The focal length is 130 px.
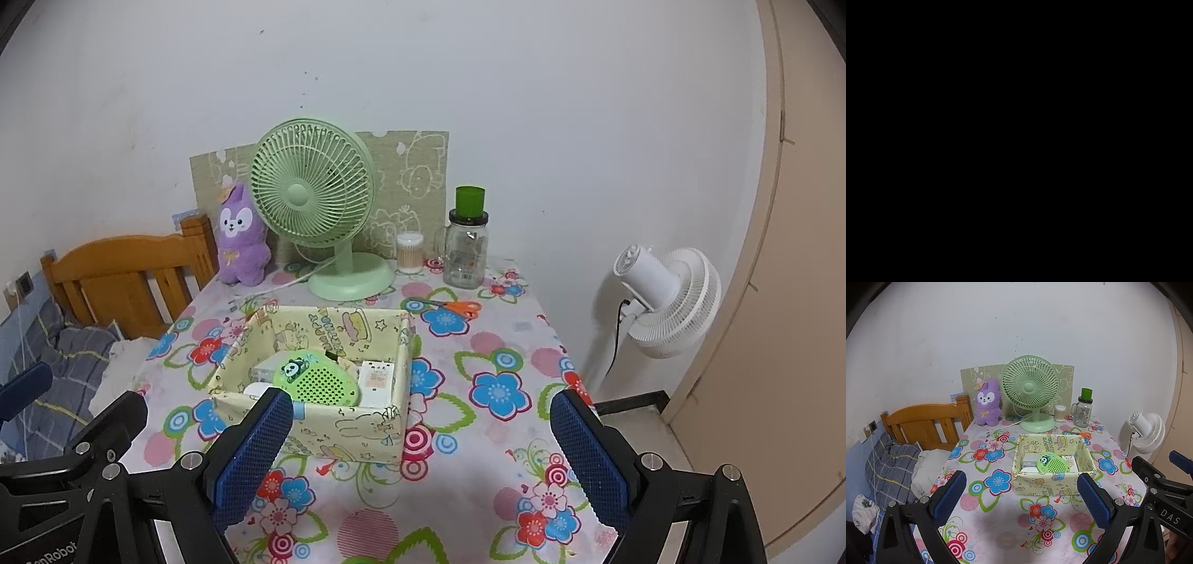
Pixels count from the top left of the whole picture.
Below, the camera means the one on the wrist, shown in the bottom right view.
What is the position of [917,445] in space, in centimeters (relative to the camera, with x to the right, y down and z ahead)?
(-78.8, 8.9, 79.3)

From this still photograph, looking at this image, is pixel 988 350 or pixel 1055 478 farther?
pixel 988 350

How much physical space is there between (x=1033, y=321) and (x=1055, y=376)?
0.342m

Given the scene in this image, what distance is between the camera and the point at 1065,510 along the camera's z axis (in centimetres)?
28.1

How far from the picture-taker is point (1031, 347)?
1.801 feet

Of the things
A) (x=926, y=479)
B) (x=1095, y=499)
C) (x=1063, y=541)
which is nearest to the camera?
(x=1095, y=499)

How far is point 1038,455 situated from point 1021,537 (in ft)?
0.791

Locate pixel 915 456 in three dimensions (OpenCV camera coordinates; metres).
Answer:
(-0.719, 0.160, 0.691)

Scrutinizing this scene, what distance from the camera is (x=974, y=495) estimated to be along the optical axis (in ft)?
1.074

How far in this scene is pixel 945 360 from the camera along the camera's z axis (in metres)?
0.567

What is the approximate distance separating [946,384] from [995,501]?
2.198 ft

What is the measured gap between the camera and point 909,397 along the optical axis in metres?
0.663

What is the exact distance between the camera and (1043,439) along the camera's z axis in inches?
15.68

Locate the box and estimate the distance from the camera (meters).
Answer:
[1053, 466], 0.330 meters

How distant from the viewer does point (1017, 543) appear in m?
0.217

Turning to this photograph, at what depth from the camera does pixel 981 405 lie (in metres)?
0.614

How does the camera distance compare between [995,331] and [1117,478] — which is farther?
[995,331]

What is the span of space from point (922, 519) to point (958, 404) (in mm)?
712
